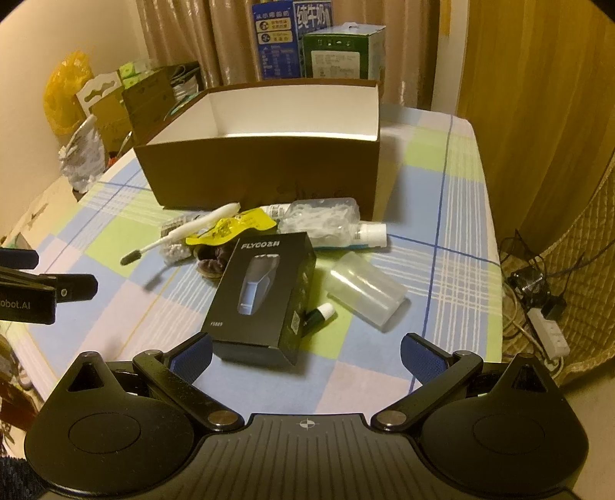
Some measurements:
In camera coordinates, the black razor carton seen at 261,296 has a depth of 23.6 centimetres.
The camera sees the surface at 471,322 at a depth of 25.8 centimetres.
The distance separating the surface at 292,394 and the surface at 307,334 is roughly 5.8 centimetres.
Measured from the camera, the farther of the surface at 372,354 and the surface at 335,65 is the surface at 335,65.
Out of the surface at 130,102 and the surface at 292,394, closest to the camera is the surface at 292,394.
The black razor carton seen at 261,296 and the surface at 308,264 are 6.3 centimetres apart.
